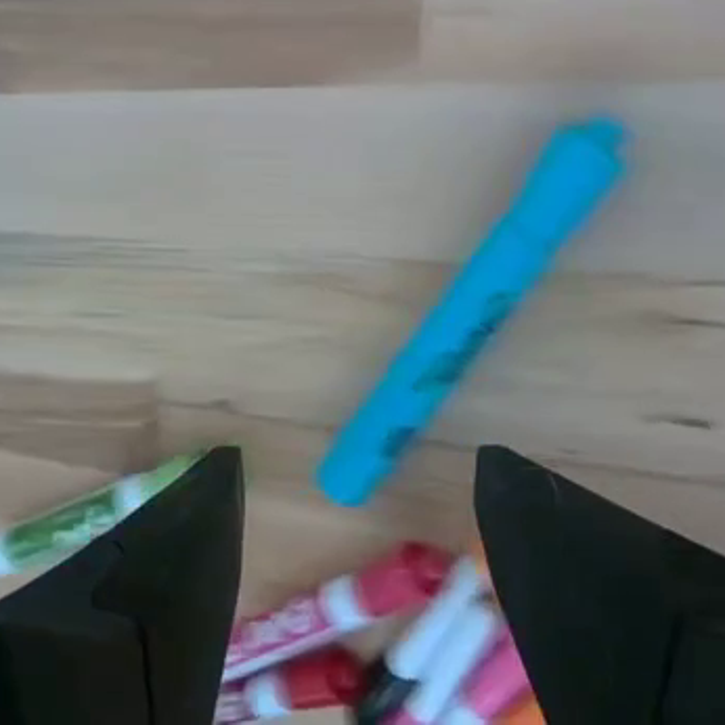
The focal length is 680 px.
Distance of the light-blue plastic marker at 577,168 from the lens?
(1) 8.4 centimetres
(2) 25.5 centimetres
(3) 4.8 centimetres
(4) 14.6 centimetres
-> 4
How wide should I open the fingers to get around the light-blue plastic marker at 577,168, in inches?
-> 0.6 inches.
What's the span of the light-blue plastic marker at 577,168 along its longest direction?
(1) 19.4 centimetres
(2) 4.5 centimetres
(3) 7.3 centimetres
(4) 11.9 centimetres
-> 4
